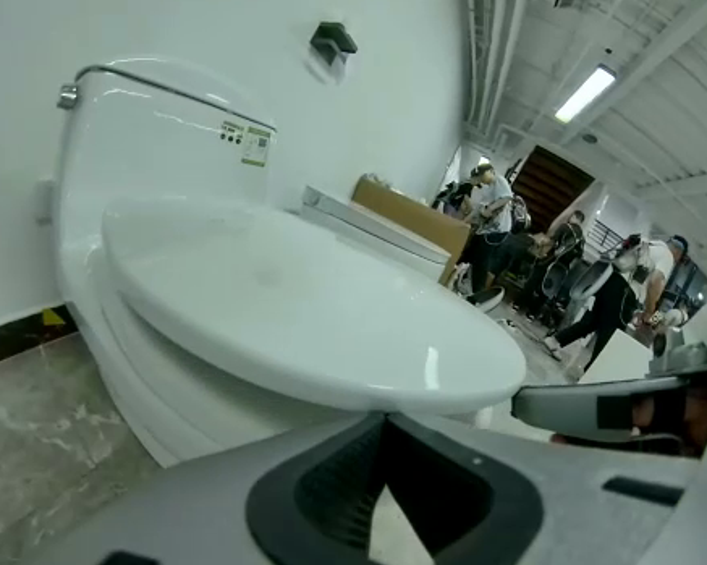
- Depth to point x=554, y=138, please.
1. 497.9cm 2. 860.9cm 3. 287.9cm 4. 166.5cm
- 3
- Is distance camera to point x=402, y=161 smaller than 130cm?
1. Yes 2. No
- 2
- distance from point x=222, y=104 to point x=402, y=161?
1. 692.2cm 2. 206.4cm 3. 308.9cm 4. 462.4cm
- 2
